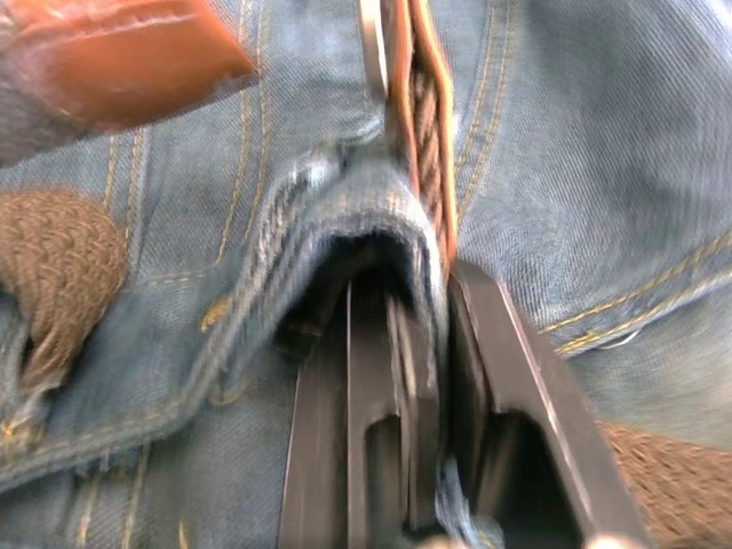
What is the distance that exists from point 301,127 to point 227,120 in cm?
2.1

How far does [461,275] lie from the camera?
0.071 metres

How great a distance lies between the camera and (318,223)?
64 mm

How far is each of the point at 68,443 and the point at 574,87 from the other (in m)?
0.141

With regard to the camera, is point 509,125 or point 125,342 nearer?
point 125,342

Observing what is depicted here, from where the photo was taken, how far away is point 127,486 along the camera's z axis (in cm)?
8.0

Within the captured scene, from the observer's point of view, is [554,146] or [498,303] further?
[554,146]

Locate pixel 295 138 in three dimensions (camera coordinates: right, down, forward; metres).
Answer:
(-0.019, -0.037, 0.126)

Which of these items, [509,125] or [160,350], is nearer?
[160,350]

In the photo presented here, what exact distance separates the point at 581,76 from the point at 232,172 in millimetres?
97

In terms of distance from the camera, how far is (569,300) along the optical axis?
10.0 centimetres

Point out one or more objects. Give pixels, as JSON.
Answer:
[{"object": "buckle", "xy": [373, 40]}]

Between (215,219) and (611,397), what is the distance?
0.334 ft

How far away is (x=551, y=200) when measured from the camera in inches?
4.37

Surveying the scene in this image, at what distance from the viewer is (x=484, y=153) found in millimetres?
119

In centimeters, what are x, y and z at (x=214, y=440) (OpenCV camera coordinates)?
(-2.7, 3.1, 8.0)

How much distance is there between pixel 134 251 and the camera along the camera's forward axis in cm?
10.7

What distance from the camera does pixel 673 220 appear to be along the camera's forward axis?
0.099 meters
